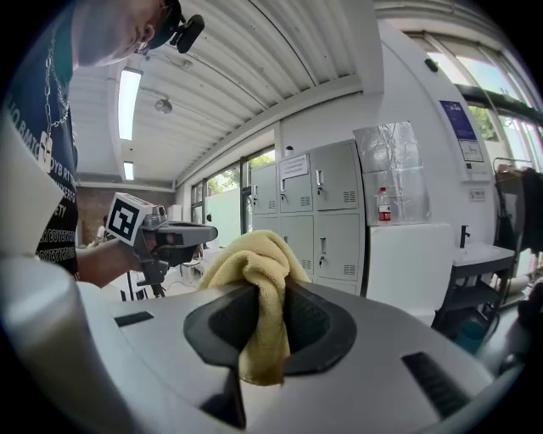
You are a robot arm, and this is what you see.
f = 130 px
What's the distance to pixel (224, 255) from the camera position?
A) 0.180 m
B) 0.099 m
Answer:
B
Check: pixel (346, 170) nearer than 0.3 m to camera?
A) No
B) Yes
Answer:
A
